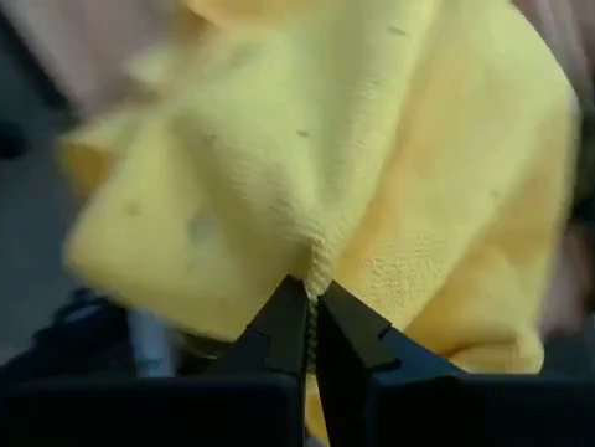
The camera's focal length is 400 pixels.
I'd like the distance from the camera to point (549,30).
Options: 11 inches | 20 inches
11 inches
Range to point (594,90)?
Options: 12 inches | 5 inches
12 inches
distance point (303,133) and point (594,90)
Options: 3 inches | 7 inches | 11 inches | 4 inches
11 inches
